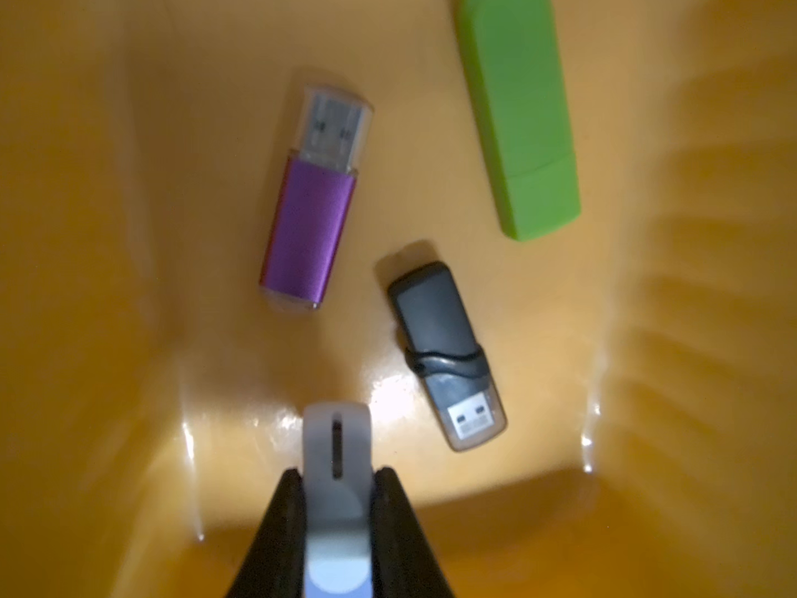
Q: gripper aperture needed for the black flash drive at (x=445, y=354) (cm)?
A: 2 cm
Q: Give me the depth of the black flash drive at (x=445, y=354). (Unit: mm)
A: 108 mm
